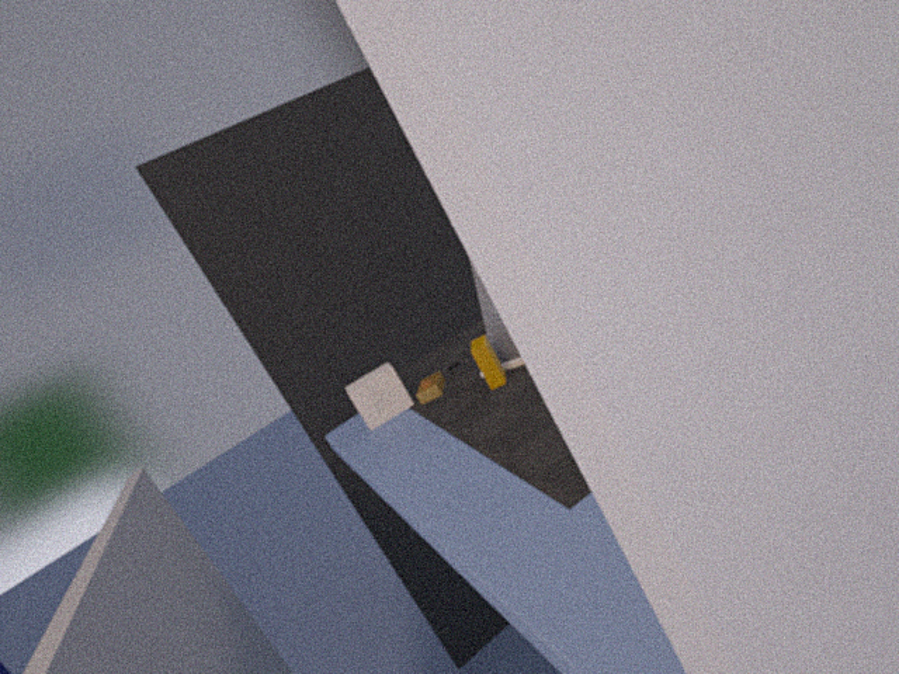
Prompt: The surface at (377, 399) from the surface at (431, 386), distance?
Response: 8.2 cm

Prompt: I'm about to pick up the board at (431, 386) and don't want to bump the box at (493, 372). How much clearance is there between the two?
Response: 8.3 cm

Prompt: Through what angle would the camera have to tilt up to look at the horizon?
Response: 13 degrees

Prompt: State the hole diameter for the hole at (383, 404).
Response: 2.1 cm

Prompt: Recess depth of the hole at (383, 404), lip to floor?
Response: 0.5 cm

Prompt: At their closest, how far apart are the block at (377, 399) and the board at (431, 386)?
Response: 1.5 cm

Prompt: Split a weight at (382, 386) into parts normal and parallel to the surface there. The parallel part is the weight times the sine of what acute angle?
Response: 90 degrees

